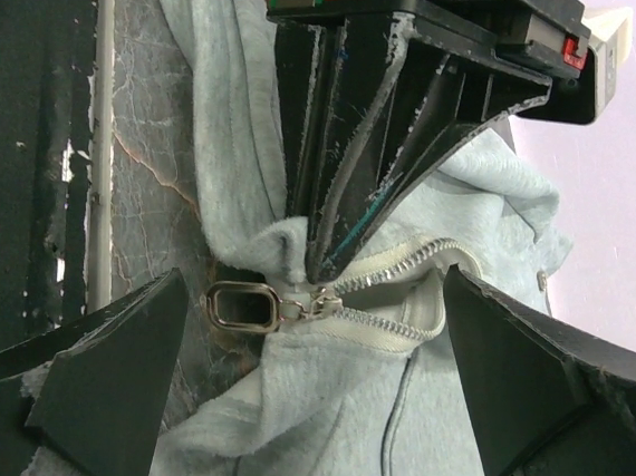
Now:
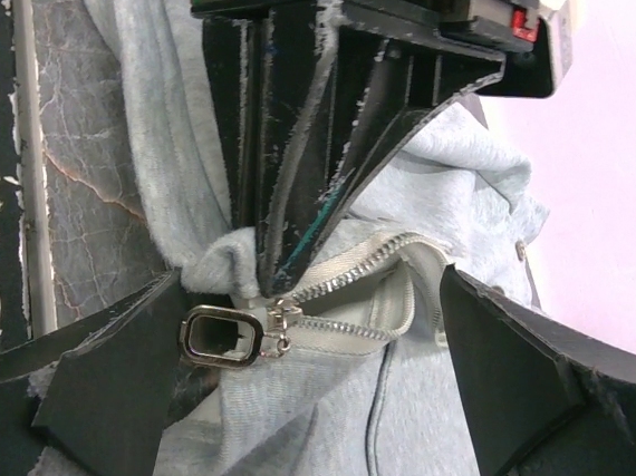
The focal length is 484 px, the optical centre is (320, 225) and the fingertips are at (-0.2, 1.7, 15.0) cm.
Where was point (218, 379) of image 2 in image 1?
[256, 361]
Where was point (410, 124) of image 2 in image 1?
[458, 136]
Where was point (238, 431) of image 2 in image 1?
[276, 407]
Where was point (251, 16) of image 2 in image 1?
[325, 23]
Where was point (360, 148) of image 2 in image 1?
[410, 155]
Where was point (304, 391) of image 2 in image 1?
[337, 380]
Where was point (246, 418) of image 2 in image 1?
[283, 395]
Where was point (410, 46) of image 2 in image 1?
[467, 63]
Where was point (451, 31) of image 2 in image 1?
[506, 53]
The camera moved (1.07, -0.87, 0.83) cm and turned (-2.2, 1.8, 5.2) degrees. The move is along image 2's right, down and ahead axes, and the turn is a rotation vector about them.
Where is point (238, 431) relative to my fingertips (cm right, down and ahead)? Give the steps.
In image 1: (276, 407)
Lens distortion: small
Without the rotation = (276, 407) rotated by (2.2, -1.8, -5.2) degrees = (277, 390)
Disparity in y = 390 − 431 = -41 px
Pixels from centre = 390 − 225 = 165 px
Depth = (focal length × move down − pixels from centre × move ahead) / disparity = (484 × (-0.87) − 165 × 0.83) / (-41) = (-421.08 − 136.95) / (-41) = -558.03 / (-41) = 13.6 cm
Right of the camera = (x − centre x) × depth / focal length = (238 − 320) × 13.6 / 484 = -2.3 cm
Down from the camera = (y − centre y) × depth / focal length = (431 − 225) × 13.6 / 484 = 5.8 cm
Offset = (right, down, depth) − fingertips = (-2.3, 5.8, 13.6) − (-0.2, 1.7, 15.0) = (-2.1, 4.1, -1.4) cm
Between the fingers? maybe
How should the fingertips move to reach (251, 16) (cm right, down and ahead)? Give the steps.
In image 1: (325, 23)
Lens distortion: small
Without the rotation = (325, 23) rotated by (2.2, -1.8, -5.2) degrees = (290, 2)
Disparity in x = 290 − 251 = 39 px
Pixels from centre = 290 − 320 = -30 px
Depth = (focal length × move right − pixels from centre × move ahead) / disparity = (484 × 1.07 − (-30) × 0.83) / 39 = (517.88 − (-24.9)) / 39 = 542.78 / 39 = 13.9 cm
Right of the camera = (x − centre x) × depth / focal length = (251 − 320) × 13.9 / 484 = -2.0 cm
Down from the camera = (y − centre y) × depth / focal length = (16 − 225) × 13.9 / 484 = -6.0 cm
Offset = (right, down, depth) − fingertips = (-2.0, -6.0, 13.9) − (-0.2, 1.7, 15.0) = (-1.8, -7.7, -1.1) cm
Between the fingers? no
